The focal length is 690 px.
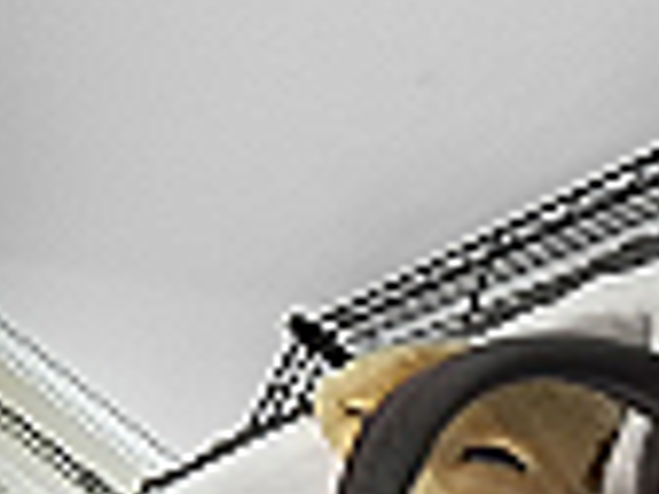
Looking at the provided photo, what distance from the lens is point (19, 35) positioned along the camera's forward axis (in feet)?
2.520

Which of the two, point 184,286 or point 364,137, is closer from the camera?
point 364,137

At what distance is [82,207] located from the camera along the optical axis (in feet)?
3.189

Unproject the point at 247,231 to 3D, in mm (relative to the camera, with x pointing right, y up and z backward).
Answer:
(-106, 20, -864)

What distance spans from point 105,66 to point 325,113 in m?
0.270

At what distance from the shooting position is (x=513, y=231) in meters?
0.698

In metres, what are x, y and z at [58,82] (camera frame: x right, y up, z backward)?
(-0.333, 0.204, -0.800)

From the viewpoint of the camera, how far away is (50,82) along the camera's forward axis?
80.5 cm

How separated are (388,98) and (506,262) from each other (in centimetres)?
21.4

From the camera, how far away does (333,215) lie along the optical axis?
788 millimetres

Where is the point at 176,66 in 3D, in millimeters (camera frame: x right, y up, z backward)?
(-164, 194, -714)

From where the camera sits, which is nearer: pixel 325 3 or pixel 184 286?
pixel 325 3

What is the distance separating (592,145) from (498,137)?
0.074m

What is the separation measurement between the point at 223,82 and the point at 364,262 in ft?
0.885

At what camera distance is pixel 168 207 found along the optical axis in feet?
2.937

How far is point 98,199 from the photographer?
945 millimetres

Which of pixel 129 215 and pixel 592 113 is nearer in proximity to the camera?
pixel 592 113

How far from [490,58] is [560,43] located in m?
0.053

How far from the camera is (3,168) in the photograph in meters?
0.982

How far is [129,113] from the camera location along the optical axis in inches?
31.22

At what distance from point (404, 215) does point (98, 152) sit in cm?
40.9
